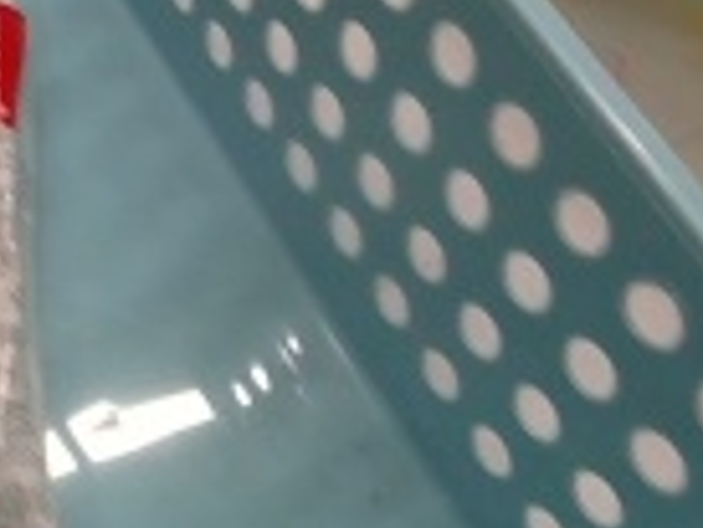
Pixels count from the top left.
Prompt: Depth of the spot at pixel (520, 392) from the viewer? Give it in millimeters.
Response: about 170 millimeters

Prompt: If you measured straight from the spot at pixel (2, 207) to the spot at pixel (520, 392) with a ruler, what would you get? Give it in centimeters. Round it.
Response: about 9 centimeters

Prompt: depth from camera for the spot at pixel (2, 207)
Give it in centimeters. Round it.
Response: about 18 centimeters

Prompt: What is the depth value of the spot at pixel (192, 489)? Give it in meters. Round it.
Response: about 0.19 meters

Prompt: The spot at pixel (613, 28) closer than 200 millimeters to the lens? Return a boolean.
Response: false

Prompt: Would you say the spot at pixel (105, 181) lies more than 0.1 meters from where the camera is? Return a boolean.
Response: true

